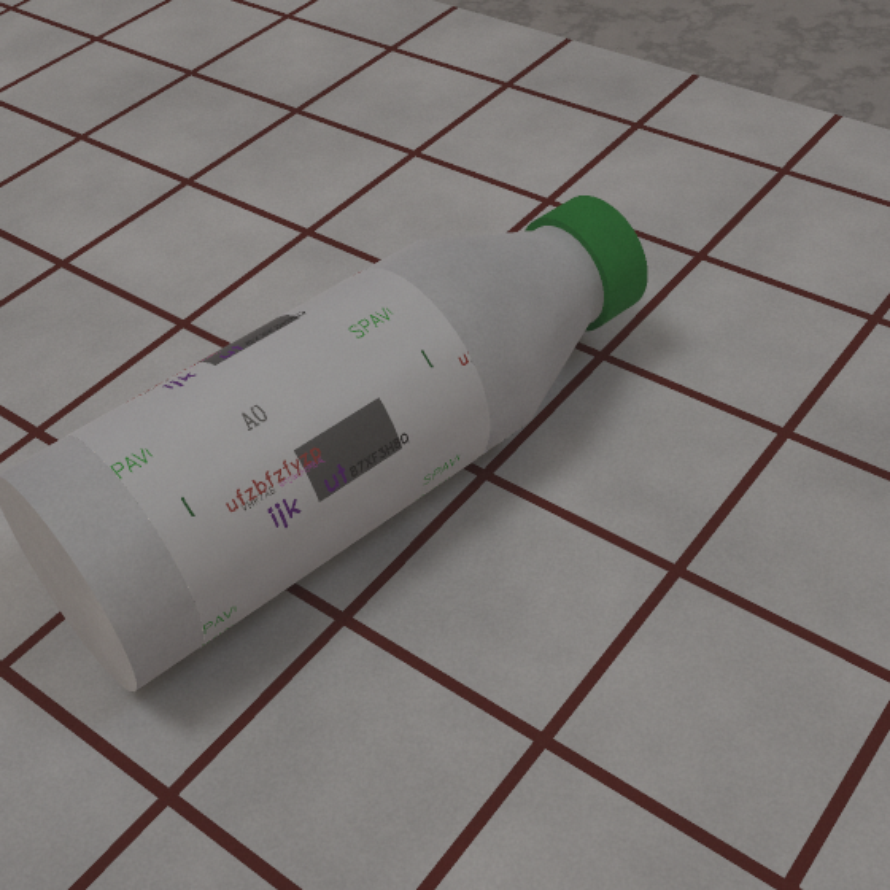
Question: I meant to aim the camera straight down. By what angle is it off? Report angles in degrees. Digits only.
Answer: 45

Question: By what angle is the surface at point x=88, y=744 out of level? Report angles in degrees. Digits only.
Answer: 0

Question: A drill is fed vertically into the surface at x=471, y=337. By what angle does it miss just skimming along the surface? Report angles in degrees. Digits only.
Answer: 46

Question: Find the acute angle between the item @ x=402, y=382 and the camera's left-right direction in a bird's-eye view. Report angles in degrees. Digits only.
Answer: 41

